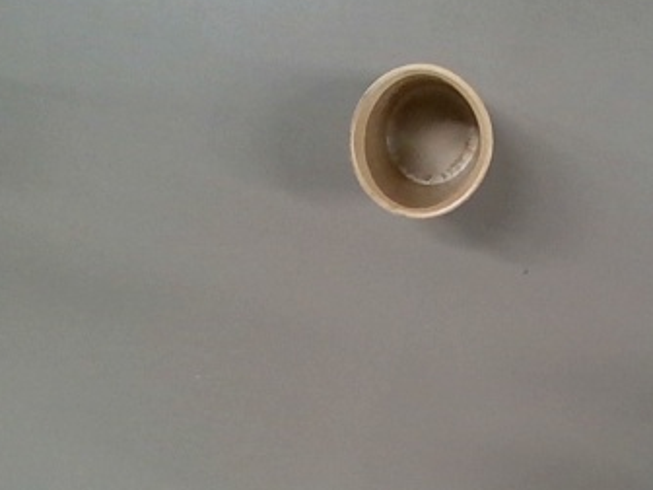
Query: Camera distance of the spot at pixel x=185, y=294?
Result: 602 mm
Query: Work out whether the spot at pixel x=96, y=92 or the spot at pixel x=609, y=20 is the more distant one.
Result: the spot at pixel x=96, y=92
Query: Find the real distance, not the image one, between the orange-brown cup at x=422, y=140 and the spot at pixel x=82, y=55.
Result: 254 mm
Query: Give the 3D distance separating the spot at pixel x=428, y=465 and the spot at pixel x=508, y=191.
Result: 228 mm
